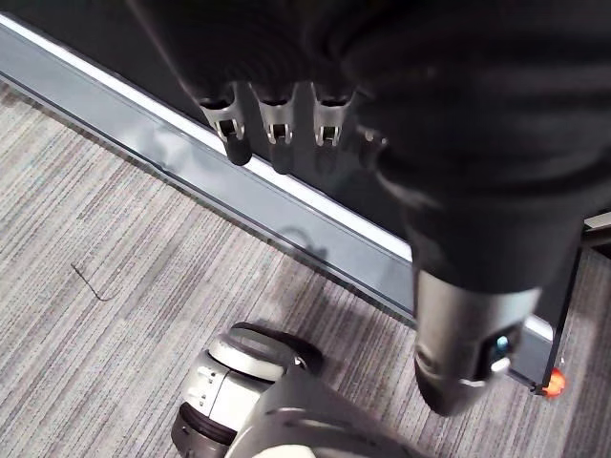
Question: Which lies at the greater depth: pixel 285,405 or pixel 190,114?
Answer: Pixel 190,114 is farther.

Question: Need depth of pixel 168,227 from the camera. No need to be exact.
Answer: About 57 centimetres.

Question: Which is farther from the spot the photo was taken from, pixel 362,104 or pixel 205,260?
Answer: My answer is pixel 205,260.

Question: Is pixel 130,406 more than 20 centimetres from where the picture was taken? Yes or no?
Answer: Yes

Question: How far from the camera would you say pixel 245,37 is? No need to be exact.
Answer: Estimated at 7 centimetres.

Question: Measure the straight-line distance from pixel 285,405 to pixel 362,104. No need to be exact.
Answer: Somewhere around 20 centimetres.

